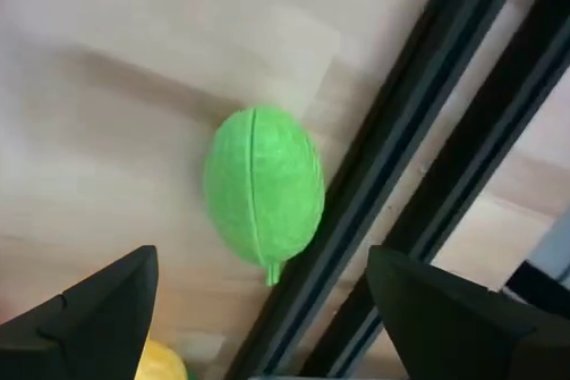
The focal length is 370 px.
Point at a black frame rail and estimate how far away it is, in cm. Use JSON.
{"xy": [458, 17], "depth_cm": 14.6}
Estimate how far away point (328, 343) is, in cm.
24.0
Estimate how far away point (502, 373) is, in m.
0.064
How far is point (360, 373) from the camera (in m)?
0.267
